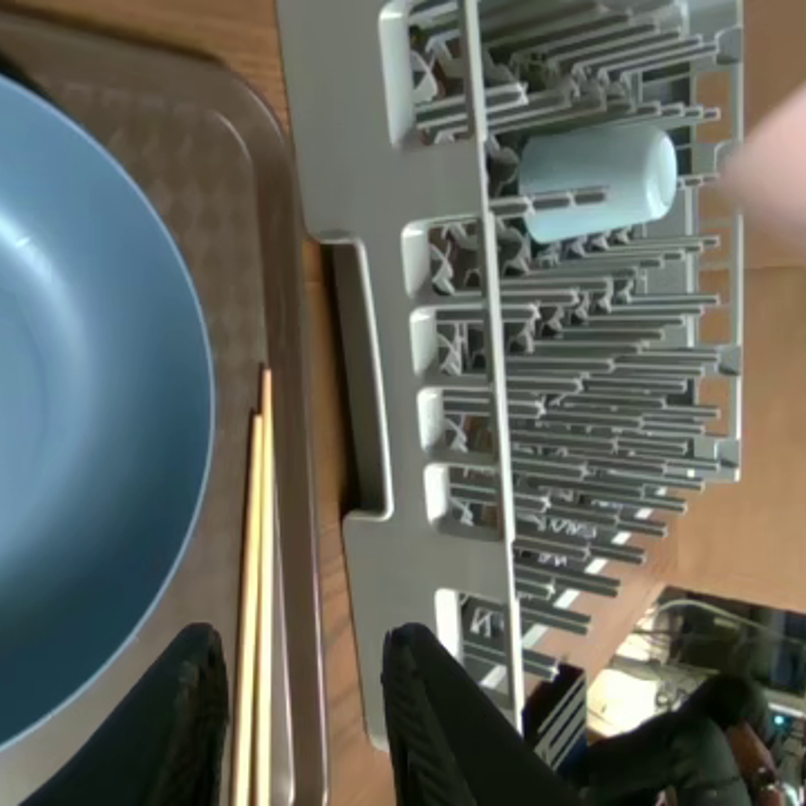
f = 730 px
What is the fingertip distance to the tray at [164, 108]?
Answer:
Roughly 267 millimetres
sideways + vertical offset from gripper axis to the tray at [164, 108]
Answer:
59 millimetres to the left and 50 millimetres up
